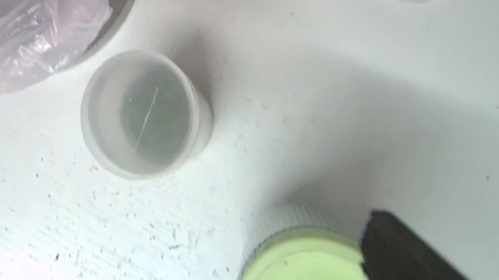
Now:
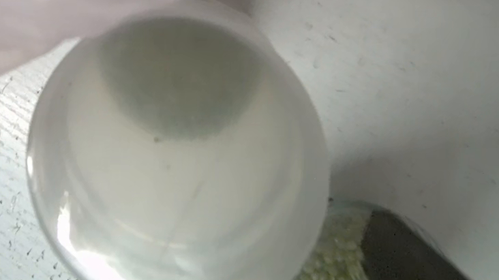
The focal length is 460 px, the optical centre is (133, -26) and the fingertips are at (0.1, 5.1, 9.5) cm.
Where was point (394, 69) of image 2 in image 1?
[307, 121]
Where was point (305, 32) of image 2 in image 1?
[247, 104]
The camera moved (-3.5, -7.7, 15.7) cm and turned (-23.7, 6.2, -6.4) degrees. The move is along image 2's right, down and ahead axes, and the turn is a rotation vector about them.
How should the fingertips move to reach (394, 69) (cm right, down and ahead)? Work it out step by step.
In image 1: (307, 121)
Lens distortion: small
Without the rotation = (307, 121) rotated by (23.7, -6.2, 6.4) degrees = (239, -61)
Disparity in x = 239 − 394 = -155 px
Pixels from centre = 239 − 133 = 106 px
Depth = (focal length × move right − pixels from centre × move ahead) / disparity = (460 × (-3.5) − 106 × 15.7) / (-155) = (-1610 − 1664.2) / (-155) = -3274.2 / (-155) = 21.1 cm
Right of the camera ≈ 12.0 cm
Down from the camera ≈ 4.1 cm
Offset = (right, down, depth) − fingertips = (12.0, 4.1, 21.1) − (0.1, 5.1, 9.5) = (11.9, -1.0, 11.6) cm
Would closing now pinch that exact spot? no
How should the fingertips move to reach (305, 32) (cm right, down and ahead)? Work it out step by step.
In image 1: (247, 104)
Lens distortion: small
Without the rotation = (247, 104) rotated by (23.7, -6.2, 6.4) degrees = (188, -82)
Disparity in x = 188 − 305 = -117 px
Pixels from centre = 188 − 133 = 55 px
Depth = (focal length × move right − pixels from centre × move ahead) / disparity = (460 × (-3.5) − 55 × 15.7) / (-117) = (-1610 − 863.5) / (-117) = -2473.5 / (-117) = 21.1 cm
Right of the camera ≈ 7.9 cm
Down from the camera ≈ 2.5 cm
Offset = (right, down, depth) − fingertips = (7.9, 2.5, 21.1) − (0.1, 5.1, 9.5) = (7.8, -2.6, 11.6) cm
Would closing now pinch that exact spot? no
